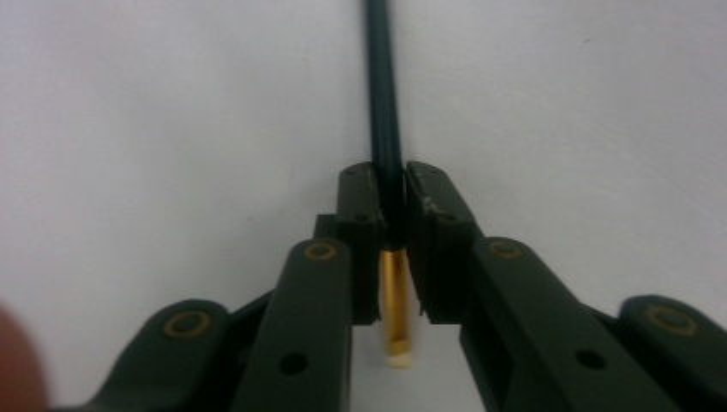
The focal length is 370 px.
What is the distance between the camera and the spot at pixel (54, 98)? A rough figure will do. around 10 cm
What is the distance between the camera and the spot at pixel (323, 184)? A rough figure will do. around 11 cm
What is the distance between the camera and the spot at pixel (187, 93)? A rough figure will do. around 10 cm
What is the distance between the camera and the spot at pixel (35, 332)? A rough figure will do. around 13 cm
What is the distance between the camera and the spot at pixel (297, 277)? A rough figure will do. around 6 cm
